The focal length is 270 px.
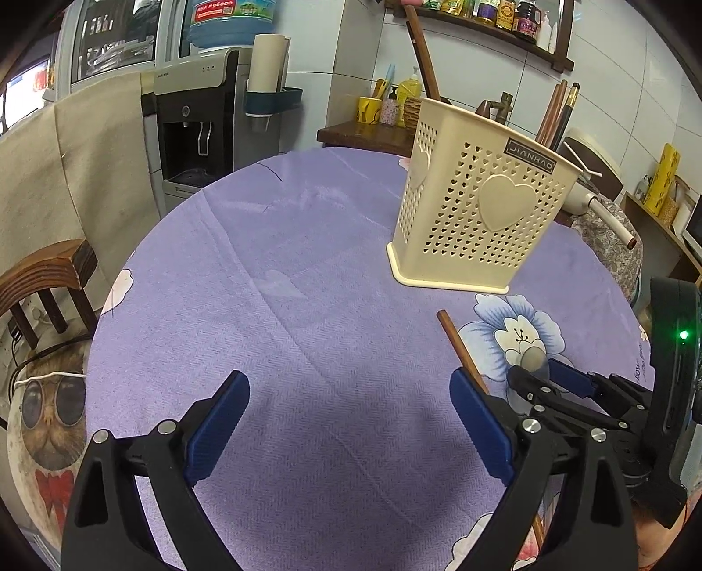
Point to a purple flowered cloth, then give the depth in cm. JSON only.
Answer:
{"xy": [307, 286], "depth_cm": 21.5}

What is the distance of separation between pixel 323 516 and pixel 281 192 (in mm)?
334

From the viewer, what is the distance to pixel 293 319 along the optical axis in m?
0.190

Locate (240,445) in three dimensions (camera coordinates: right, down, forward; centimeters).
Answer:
(-6.1, 8.3, 12.3)

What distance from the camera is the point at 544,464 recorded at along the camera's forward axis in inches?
1.88

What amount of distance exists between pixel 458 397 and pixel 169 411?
6.30 inches

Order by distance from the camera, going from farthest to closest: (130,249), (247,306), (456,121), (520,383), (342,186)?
(130,249) > (342,186) > (247,306) > (520,383) > (456,121)

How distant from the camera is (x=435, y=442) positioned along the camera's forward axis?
14.1cm

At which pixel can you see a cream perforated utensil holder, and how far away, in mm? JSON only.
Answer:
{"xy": [478, 207], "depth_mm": 178}

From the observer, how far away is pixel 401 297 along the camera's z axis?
0.223 meters

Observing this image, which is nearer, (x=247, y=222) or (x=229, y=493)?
(x=229, y=493)

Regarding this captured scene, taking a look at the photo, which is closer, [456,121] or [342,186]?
[456,121]

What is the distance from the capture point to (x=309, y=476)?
11.9 centimetres

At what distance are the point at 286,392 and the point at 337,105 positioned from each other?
0.877 metres

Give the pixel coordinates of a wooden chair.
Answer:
(44, 281)

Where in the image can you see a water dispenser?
[198,114]

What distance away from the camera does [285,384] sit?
0.508 feet

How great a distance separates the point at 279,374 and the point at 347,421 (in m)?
0.050

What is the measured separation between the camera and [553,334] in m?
0.220

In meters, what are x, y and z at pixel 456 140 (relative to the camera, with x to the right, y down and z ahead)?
(0.067, -0.099, 0.141)

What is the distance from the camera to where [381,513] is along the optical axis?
0.355 feet
